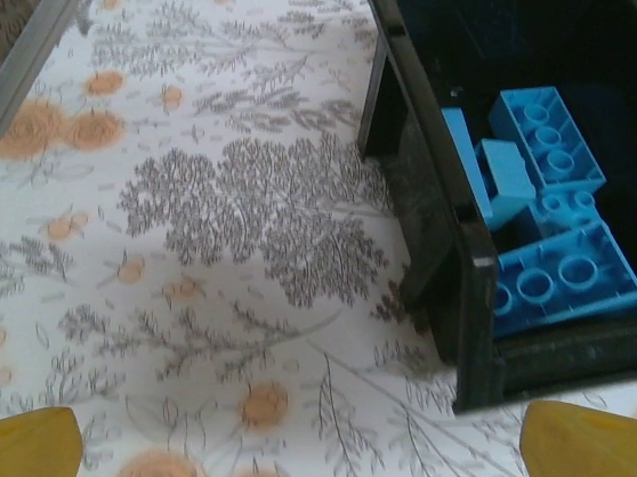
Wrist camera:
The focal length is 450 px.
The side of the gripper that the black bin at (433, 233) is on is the right.
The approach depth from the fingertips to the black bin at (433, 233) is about 3 inches.
